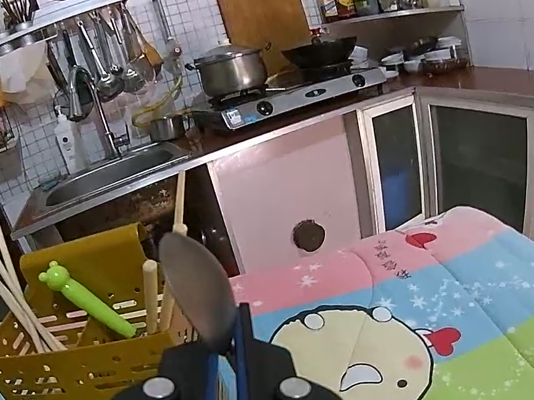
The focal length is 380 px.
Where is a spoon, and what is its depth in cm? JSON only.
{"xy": [196, 279], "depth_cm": 11.6}
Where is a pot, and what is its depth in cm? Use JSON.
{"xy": [230, 68], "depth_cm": 124.5}
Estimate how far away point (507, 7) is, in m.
1.161
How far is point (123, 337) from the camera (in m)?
0.274
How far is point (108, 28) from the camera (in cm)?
135.6
